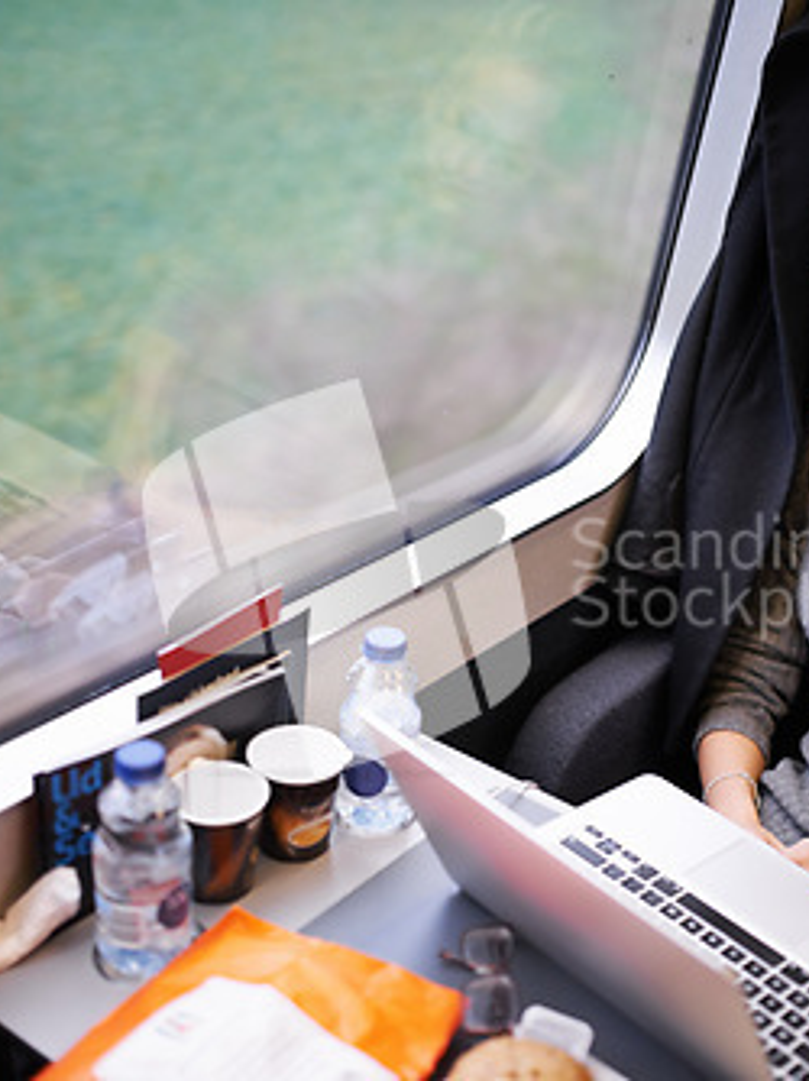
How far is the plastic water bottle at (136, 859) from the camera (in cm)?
100.6
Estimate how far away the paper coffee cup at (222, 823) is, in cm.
109.1
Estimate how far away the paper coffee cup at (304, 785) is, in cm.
114.7
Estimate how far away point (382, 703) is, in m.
1.276
